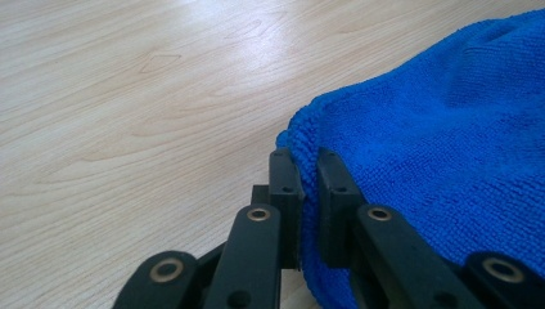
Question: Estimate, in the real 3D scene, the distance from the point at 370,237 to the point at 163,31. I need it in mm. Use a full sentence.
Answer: The Euclidean distance from the point at 370,237 to the point at 163,31 measures 228 mm.

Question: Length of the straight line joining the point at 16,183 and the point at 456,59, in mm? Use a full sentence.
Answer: Measured point to point, the point at 16,183 and the point at 456,59 are 265 mm apart.

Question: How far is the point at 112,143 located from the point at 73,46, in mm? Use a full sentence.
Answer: The distance separating the point at 112,143 and the point at 73,46 is roughly 108 mm.

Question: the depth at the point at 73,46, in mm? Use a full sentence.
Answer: The distance from the camera to the point at 73,46 is 213 mm.

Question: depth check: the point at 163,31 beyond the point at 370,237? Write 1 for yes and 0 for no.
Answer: 1

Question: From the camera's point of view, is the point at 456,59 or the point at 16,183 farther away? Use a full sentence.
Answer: Of the point at 16,183 and the point at 456,59, the one sitting further away is the point at 456,59.

